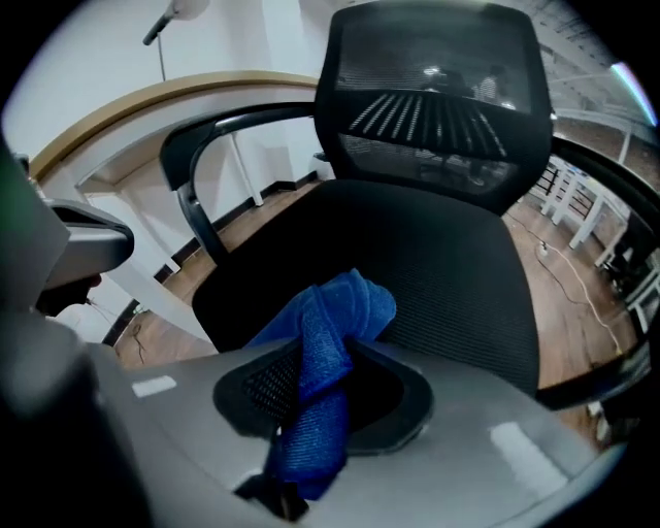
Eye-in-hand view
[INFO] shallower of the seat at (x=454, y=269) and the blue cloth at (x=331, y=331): blue cloth
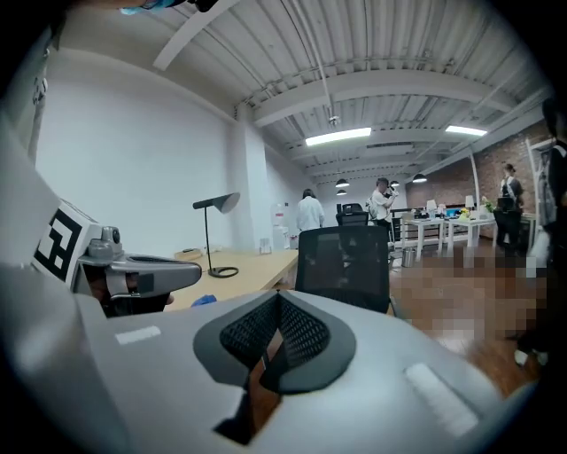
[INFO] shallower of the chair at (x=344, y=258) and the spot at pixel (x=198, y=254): chair at (x=344, y=258)
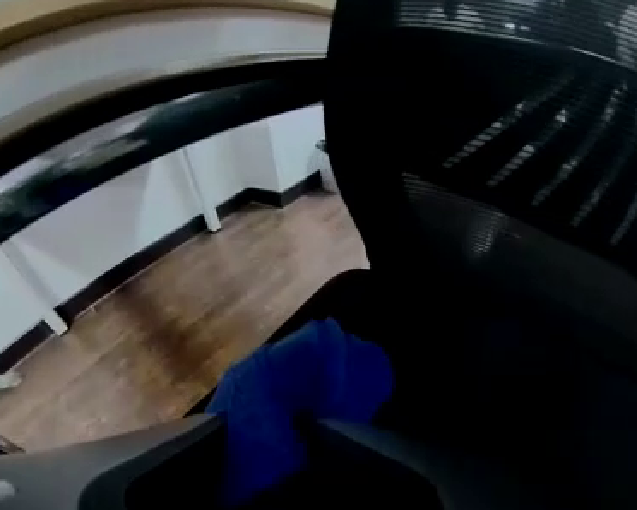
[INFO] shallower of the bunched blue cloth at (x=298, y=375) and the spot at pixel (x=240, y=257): bunched blue cloth at (x=298, y=375)
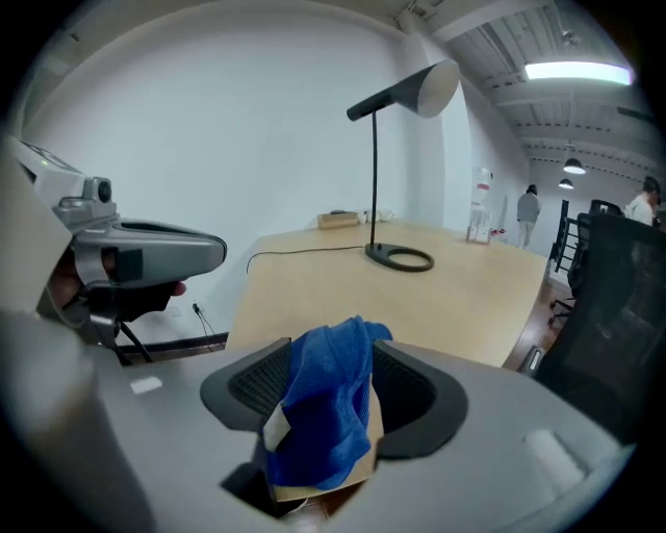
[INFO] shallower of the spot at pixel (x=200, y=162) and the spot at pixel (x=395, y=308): spot at pixel (x=395, y=308)
